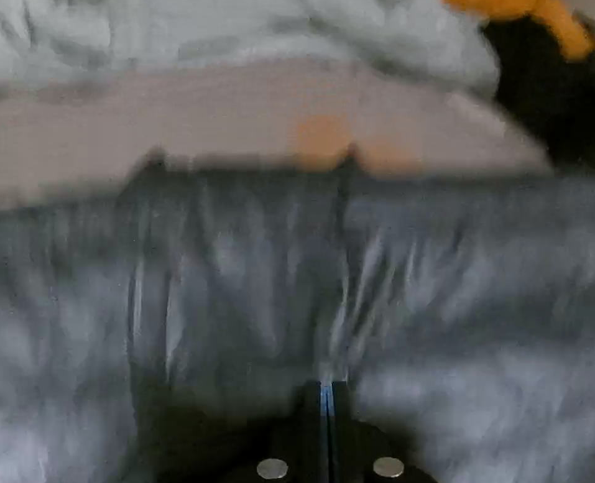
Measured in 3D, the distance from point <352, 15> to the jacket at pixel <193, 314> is 54.6 cm.
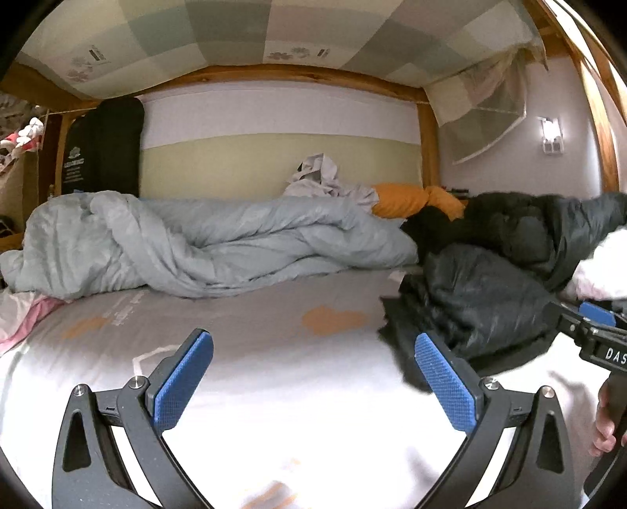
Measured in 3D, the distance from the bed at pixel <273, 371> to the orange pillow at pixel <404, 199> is 91.5 cm.
